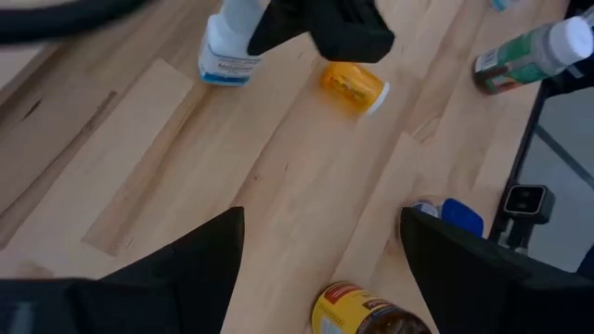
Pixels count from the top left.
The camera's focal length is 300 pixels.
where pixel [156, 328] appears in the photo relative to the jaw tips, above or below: Below
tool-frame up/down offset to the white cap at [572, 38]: Up 0.080 m
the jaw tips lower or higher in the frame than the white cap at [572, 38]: Lower
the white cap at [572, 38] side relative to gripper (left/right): Right
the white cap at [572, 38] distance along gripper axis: 0.276 m
